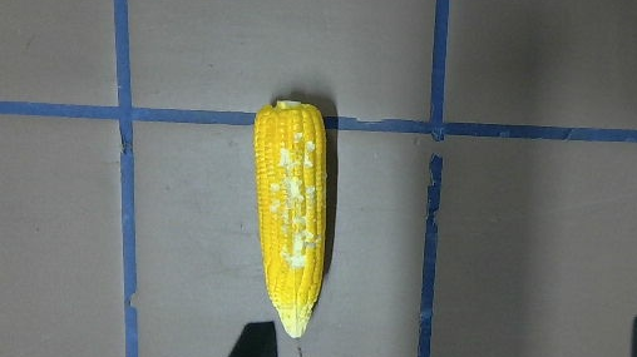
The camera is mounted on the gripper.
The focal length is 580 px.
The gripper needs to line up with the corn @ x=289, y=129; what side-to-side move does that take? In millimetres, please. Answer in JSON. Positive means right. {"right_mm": -94}
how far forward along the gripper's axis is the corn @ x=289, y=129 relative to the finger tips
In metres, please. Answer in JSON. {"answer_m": 0.24}
